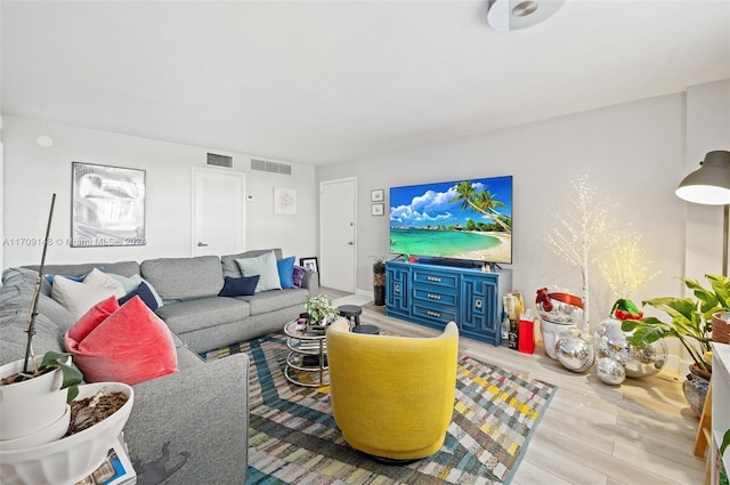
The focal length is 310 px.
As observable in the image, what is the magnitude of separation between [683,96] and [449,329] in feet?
9.64

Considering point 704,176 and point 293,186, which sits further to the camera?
point 293,186

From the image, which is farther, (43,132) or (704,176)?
(43,132)

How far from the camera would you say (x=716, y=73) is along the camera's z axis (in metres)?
2.27

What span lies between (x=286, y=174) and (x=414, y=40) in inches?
156

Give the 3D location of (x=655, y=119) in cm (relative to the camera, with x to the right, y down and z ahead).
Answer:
(255, -108, 269)

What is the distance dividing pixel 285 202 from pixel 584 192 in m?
4.35

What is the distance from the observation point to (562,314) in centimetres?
283

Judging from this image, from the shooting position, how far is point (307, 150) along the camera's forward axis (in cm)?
458

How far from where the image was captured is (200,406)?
3.83 ft

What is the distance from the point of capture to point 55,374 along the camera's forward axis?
603 millimetres

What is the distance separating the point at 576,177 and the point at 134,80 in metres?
4.06

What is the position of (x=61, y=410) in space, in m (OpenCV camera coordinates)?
(-0.60, 0.33, 0.60)

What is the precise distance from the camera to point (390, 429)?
4.89 feet

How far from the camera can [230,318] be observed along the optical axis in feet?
9.98

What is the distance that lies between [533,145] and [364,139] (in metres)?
1.98

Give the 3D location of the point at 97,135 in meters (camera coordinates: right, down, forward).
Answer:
(-3.18, -1.28, 3.65)

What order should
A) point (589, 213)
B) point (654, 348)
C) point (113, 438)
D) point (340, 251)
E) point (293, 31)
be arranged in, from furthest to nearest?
point (340, 251) → point (589, 213) → point (654, 348) → point (293, 31) → point (113, 438)

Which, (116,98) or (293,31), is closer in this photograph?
(293,31)

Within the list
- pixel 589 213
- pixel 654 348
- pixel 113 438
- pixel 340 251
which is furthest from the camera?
pixel 340 251

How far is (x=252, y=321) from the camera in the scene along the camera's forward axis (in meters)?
3.21

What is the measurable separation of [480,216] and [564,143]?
109cm

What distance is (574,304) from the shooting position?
287 cm
